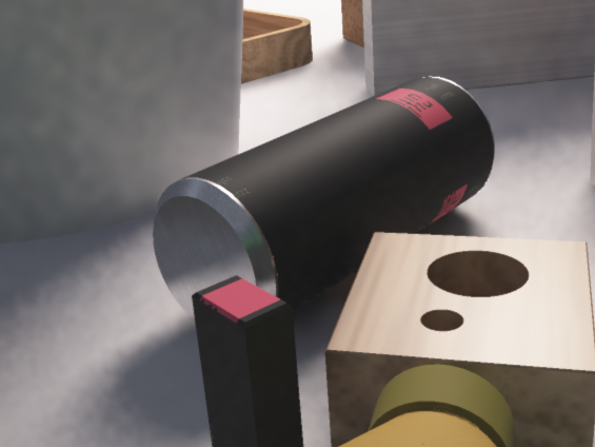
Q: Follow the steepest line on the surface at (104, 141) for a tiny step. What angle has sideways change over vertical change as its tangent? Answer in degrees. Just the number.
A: 8
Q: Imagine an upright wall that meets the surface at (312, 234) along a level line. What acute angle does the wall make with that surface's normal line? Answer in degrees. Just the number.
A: 72
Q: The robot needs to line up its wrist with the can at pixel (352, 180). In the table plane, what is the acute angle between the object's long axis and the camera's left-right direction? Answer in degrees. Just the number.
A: 49
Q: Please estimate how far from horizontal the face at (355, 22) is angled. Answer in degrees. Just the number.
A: 90
